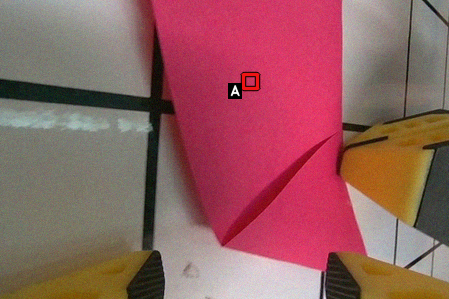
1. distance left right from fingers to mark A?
Right by 2 mm
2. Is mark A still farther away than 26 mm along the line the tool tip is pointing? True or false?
True
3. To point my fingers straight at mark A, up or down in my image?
Up
